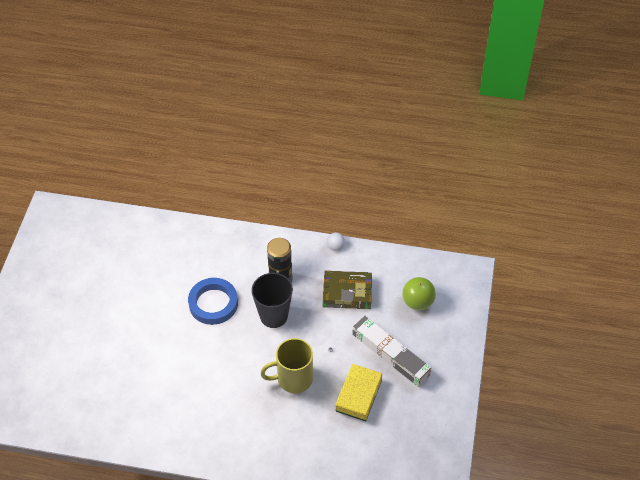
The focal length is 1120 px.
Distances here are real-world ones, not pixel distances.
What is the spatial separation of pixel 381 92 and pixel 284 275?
5.048 ft

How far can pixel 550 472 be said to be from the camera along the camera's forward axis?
306.0 centimetres

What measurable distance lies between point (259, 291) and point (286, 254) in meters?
0.10

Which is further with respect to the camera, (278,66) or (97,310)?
(278,66)

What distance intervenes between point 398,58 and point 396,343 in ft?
5.90

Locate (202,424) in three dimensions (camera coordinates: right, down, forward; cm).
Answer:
(-24.7, 38.8, 235.0)

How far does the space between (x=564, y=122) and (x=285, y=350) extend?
1.81 meters

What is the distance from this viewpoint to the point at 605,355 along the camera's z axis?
3275mm

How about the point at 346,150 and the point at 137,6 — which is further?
the point at 137,6

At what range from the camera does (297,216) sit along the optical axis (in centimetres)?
357.7

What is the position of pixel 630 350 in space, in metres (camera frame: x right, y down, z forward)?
(0.912, 0.325, 3.284)

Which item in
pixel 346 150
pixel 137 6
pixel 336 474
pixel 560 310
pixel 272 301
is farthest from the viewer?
pixel 137 6

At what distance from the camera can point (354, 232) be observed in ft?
11.61

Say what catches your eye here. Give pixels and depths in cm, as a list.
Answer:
- ball (335,241): 257.8 cm
- sponge (358,392): 235.7 cm

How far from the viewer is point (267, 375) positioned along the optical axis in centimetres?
241.7

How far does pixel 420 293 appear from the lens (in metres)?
2.46

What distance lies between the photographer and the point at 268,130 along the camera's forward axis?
3791mm

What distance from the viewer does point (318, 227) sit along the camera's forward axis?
139.79 inches
